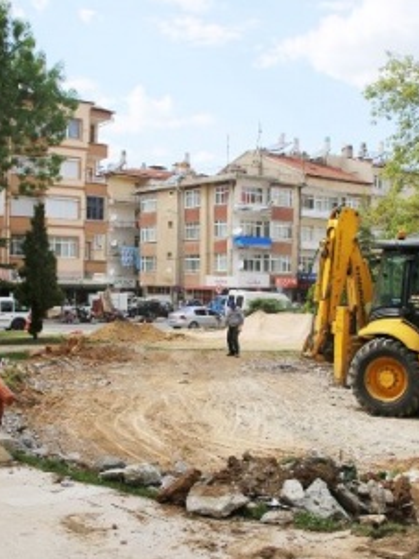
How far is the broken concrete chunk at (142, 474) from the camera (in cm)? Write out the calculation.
Endpoints: (123, 474), (161, 474)
True size ~ 35.3 cm
Size in pixels = 161 - 123 = 38 px
Focal length ~ 880 px
Distance = focal length * true size / size in pixels = 880 * 35.3 / 38 = 817.5 cm
